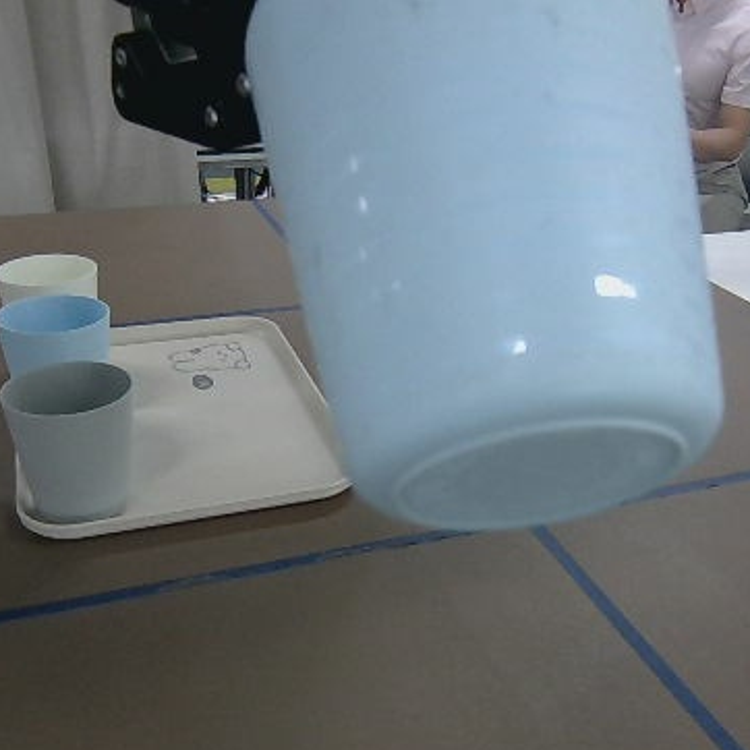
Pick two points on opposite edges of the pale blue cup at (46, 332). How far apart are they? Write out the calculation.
Physical size ≈ 7.3 cm
Edge pixels: (1, 340), (109, 321)
Apparent size = sqrt((109 - 1)^2 + (340 - 321)^2) = 110 px
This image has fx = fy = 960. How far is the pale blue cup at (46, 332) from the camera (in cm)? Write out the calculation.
Distance from the camera = focal length * physical size / apparent size = 960 * 7.3 / 110 = 63.7 cm
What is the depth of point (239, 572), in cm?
55.9
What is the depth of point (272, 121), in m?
0.21
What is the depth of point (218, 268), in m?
1.03
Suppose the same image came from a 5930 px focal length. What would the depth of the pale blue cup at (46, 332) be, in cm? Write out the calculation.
Distance from the camera = focal length * physical size / apparent size = 5930 * 7.3 / 110 = 393.5 cm
